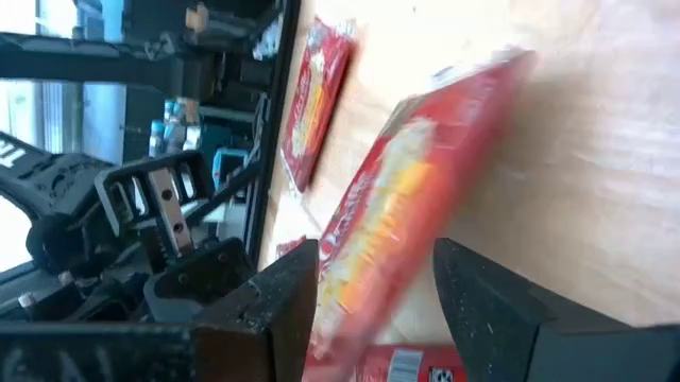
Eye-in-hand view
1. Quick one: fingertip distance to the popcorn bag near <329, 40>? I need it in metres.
The distance from the fingertips to the popcorn bag near <329, 40> is 0.271 metres.
